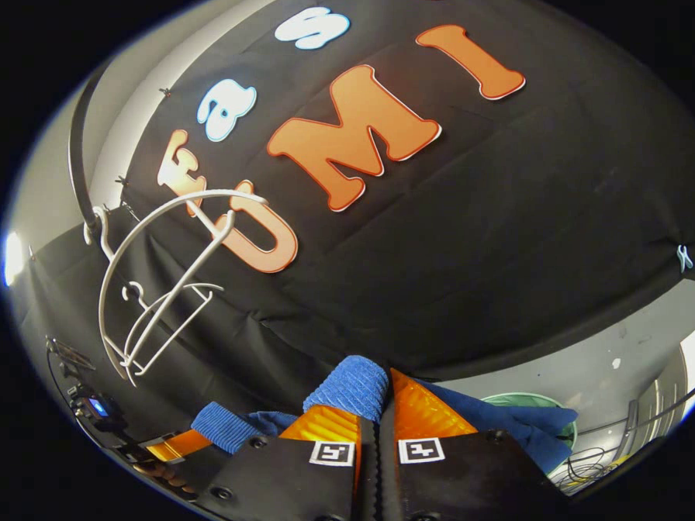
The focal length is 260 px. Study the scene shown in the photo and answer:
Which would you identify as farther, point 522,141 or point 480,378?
point 480,378

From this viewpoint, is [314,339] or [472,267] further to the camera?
[314,339]

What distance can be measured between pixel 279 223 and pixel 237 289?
0.393 meters

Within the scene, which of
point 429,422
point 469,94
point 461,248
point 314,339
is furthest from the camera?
point 314,339

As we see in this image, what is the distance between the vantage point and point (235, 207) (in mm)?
731

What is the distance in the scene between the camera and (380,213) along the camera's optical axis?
666 mm

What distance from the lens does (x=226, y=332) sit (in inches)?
31.55

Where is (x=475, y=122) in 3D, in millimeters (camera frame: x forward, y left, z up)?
(472, -305, 394)

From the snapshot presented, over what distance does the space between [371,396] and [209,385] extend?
3.352ft

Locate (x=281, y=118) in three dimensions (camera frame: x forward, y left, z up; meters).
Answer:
(0.565, 0.189, 0.440)

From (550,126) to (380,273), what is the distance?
713mm

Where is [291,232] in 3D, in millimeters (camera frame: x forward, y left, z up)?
(744, 172, 95)

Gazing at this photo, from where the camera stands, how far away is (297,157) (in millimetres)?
616

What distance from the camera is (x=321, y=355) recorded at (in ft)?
3.306

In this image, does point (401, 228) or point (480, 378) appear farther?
point (480, 378)

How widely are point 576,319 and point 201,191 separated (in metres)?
1.539

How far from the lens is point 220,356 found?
77.4cm

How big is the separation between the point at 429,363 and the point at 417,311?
40.8 cm

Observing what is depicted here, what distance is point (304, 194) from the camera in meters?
0.671

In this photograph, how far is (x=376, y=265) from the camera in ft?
2.501

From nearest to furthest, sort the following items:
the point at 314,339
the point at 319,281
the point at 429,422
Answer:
the point at 429,422, the point at 319,281, the point at 314,339

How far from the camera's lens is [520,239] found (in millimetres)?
592

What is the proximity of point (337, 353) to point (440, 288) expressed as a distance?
0.573m
